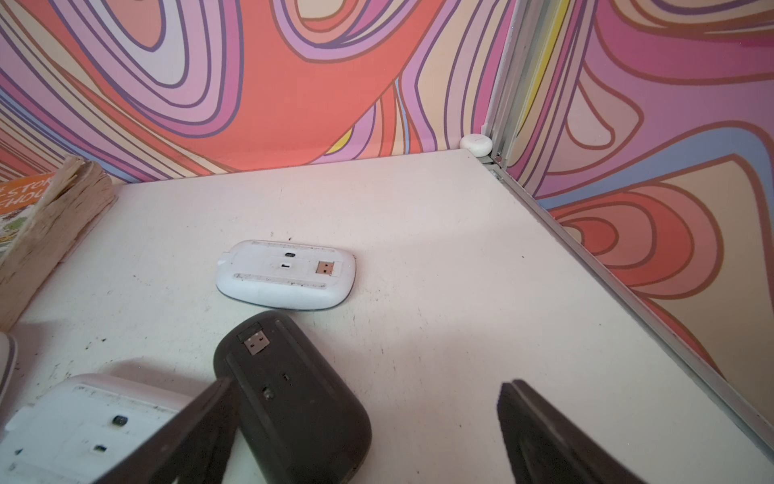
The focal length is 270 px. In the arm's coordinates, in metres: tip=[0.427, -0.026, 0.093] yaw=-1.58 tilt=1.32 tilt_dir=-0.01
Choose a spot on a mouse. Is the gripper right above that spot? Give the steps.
Mouse: pixel (304, 424)
Going straight down, the gripper lands at: (373, 462)
Offset right in the picture: about -0.036 m
Offset up in the picture: about 0.010 m
Picture right, in the arm's axes = (cos(yaw), sin(yaw)) = (cos(-1.58), sin(-1.58)) = (-0.009, -1.000)
Picture up, in the arm's axes = (-sin(yaw), cos(yaw)) = (1.000, -0.009)
Move = offset right * picture right + offset up * picture up = -0.036 * (-0.009, -1.000) + 0.010 * (1.000, -0.009) = (0.010, 0.036) m
Target = tip + move = (0.427, -0.026) + (0.010, 0.036) = (0.437, 0.010) m
Length of the move = sqrt(0.010^2 + 0.036^2) = 0.037 m
Lined up (within 0.02 m)? 0.037 >= 0.02, so no
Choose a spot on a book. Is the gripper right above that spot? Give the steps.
Book: pixel (52, 205)
Going straight down, the gripper lands at: (373, 462)
Offset right in the picture: about -0.302 m
Offset up in the picture: about 0.168 m
Picture right, in the arm's axes = (cos(yaw), sin(yaw)) = (cos(-1.58), sin(-1.58)) = (-0.009, -1.000)
Picture up, in the arm's axes = (-sin(yaw), cos(yaw)) = (1.000, -0.009)
Move = offset right * picture right + offset up * picture up = -0.302 * (-0.009, -1.000) + 0.168 * (1.000, -0.009) = (0.171, 0.300) m
Target = tip + move = (0.427, -0.026) + (0.171, 0.300) = (0.598, 0.274) m
Length of the move = sqrt(0.171^2 + 0.300^2) = 0.345 m
Lined up (within 0.02 m)? 0.345 >= 0.02, so no
